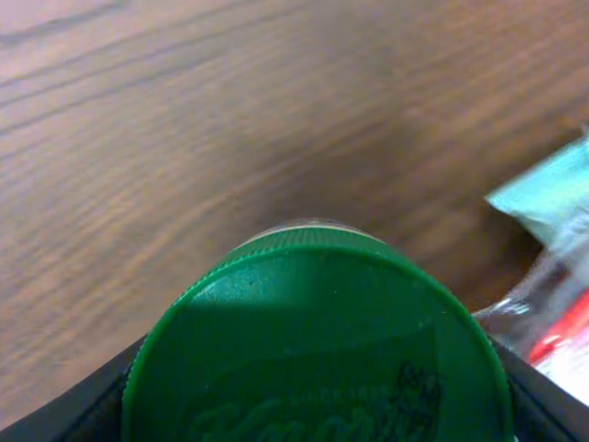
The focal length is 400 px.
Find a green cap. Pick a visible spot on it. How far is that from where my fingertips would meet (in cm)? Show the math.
Where the fingertips would meet: at (308, 365), depth ≈ 9.5 cm
Green cap: at (307, 324), depth ≈ 7.0 cm
Forward = object depth - fingertip depth = 7.0 - 9.5 = -2.5 cm
Right of the fingertips ≈ 0.0 cm
Down from the fingertips ≈ -1.6 cm
Total distance = sqrt(forward^2 + right^2 + down^2) = sqrt((-2.5)^2 + 0.0^2 + (-1.6)^2) = 3.0 cm
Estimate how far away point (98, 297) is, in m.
0.169
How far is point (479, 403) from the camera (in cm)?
6.8
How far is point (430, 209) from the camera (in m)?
0.166
